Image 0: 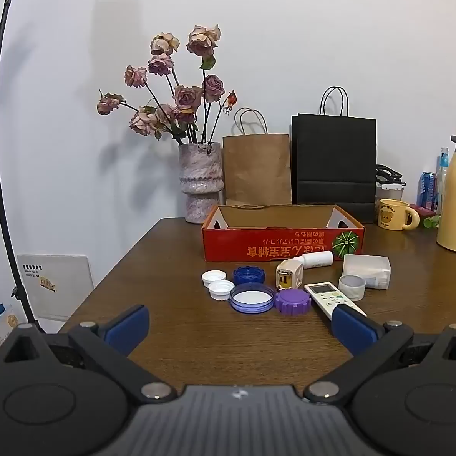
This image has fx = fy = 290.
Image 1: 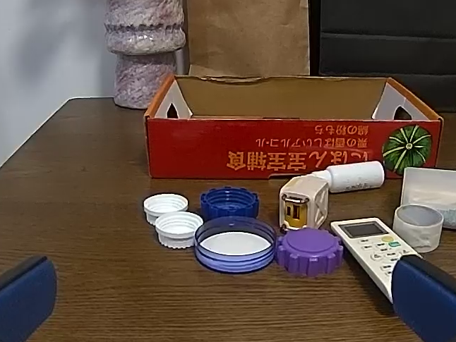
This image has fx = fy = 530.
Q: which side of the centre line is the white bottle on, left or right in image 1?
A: right
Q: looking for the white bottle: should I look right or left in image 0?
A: right
